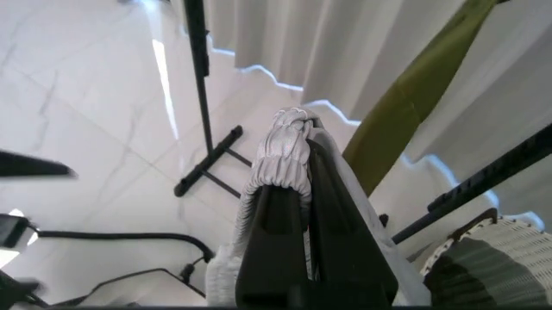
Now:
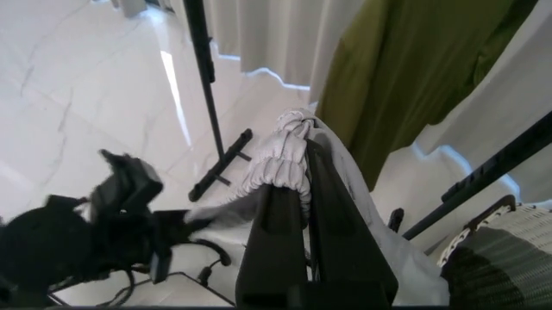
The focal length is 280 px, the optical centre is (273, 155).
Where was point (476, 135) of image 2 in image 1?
[462, 147]
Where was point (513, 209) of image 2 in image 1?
[495, 222]
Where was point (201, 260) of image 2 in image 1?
[184, 257]
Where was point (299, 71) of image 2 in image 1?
[294, 71]
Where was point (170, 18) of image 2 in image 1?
[165, 6]
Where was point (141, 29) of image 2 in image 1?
[133, 16]
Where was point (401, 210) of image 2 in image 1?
[386, 216]
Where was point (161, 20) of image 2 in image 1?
[155, 7]
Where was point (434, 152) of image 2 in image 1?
[420, 161]
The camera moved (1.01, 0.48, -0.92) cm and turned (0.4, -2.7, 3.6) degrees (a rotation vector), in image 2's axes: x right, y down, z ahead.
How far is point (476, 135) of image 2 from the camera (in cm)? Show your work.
Match in image 1: (462, 147)
Lens distortion: small
Without the rotation = (462, 147) rotated by (-0.4, 2.7, -3.6) degrees = (481, 136)
Parallax in x = 481 - 476 = 5 px, too small to triangulate
Depth ≈ 111.9 cm
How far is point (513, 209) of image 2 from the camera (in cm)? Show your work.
Match in image 1: (495, 222)
Lens distortion: small
Without the rotation = (495, 222) rotated by (-0.4, 2.7, -3.6) degrees = (522, 212)
Parallax in x = 522 - 513 = 9 px, too small to triangulate
Depth ≈ 63.8 cm
